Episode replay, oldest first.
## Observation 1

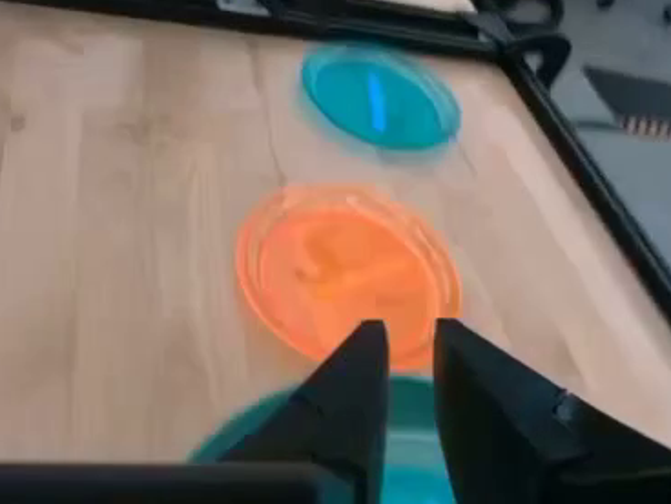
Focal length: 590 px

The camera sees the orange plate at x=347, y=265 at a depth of 41.8 centimetres.
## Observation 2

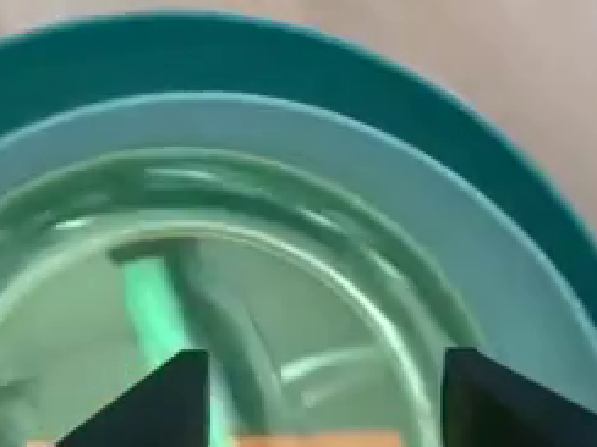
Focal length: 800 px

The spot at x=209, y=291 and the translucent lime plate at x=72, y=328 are 3.8 centimetres apart.
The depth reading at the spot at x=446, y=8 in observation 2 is 32.6 centimetres.
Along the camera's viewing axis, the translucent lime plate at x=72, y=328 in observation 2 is 20.5 centimetres out.
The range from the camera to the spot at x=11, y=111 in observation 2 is 22.8 centimetres.
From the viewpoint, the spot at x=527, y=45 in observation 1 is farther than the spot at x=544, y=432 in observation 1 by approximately 59.3 centimetres.
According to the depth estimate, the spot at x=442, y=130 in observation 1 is 54.8 centimetres from the camera.
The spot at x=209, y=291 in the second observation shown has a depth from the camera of 21.5 centimetres.
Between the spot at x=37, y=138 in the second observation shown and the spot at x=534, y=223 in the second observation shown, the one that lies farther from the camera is the spot at x=534, y=223 in the second observation shown.
